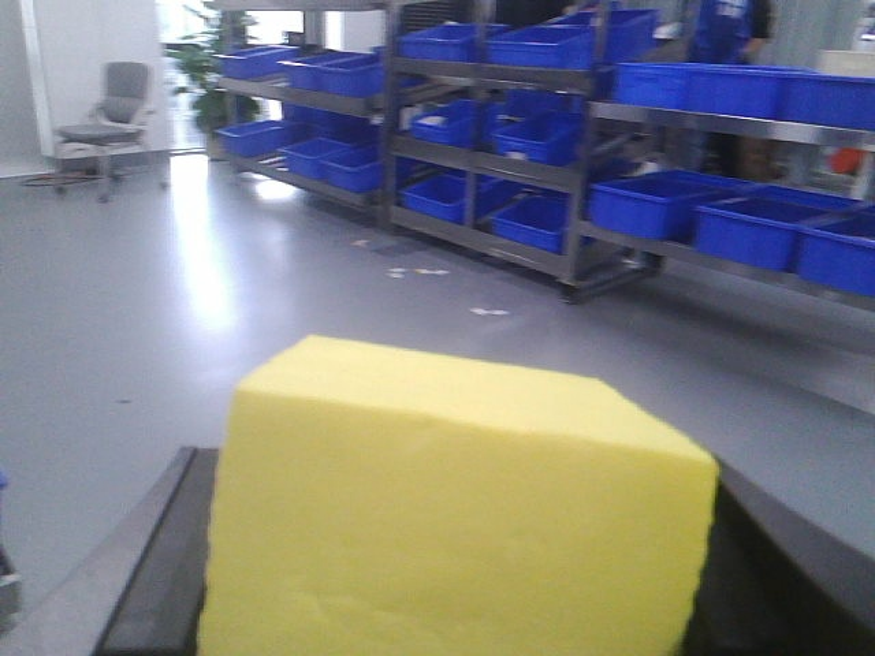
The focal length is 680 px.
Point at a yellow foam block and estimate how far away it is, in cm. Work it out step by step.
Position in the image: (450, 504)
Opposite edges: (215, 491), (707, 544)
Apparent span = √((707 − 215)² + (544 − 491)²) = 495 px
True span ≈ 6.0 cm
Distance = focal length × true span ÷ apparent span = 680 × 6.0 ÷ 495 = 8.2 cm
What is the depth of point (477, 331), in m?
2.59
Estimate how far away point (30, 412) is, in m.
2.04
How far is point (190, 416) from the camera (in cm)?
202.8
